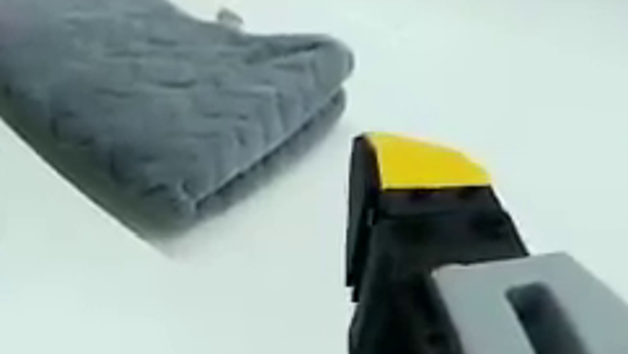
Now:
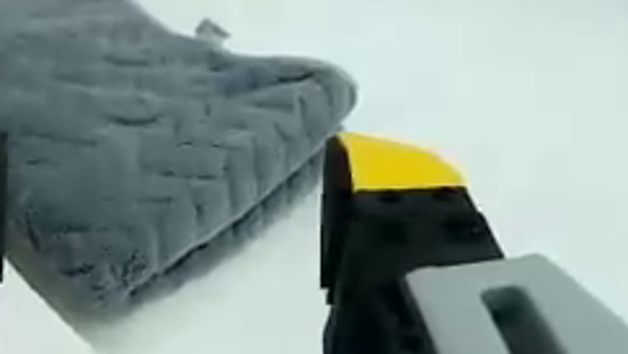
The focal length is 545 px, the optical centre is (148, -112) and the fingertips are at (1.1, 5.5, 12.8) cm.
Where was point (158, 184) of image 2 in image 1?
[207, 124]
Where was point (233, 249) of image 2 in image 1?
[264, 181]
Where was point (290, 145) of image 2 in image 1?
[307, 96]
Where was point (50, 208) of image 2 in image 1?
[124, 145]
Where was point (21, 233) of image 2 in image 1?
[100, 169]
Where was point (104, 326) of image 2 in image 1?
[175, 236]
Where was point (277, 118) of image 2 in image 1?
[294, 77]
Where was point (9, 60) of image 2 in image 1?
[63, 41]
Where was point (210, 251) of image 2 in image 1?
[247, 180]
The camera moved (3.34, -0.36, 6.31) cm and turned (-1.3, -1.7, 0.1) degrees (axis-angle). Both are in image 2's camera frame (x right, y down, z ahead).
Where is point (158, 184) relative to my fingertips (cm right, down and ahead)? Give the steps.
Match in image 1: (207, 124)
Lens distortion: too large to triangulate
Depth ≈ 19.0 cm
Right of the camera ≈ 0.4 cm
Down from the camera ≈ 11.6 cm
Offset = (right, down, depth) - fingertips = (0.4, 11.6, 19.0) - (1.1, 5.5, 12.8) = (-0.7, 6.1, 6.2) cm
If I closed now, would that point be between the fingertips? no
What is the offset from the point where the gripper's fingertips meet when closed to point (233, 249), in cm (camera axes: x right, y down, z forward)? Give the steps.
Match in image 1: (264, 181)
Lens distortion: too large to triangulate
Depth ≈ 19.1 cm
Right of the camera ≈ 3.6 cm
Down from the camera ≈ 15.2 cm
Offset = (right, down, depth) - fingertips = (3.6, 15.2, 19.1) - (1.1, 5.5, 12.8) = (2.5, 9.7, 6.3) cm
If I closed now, would that point be between the fingertips? no
